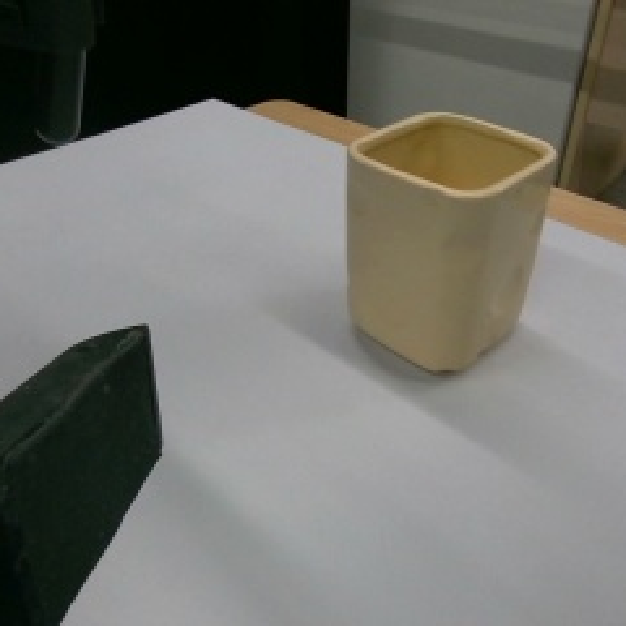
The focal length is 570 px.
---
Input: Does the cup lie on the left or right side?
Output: right
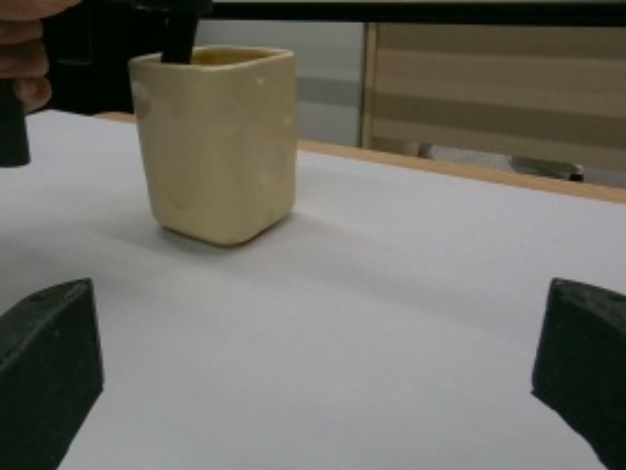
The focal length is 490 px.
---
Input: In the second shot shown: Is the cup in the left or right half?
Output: left
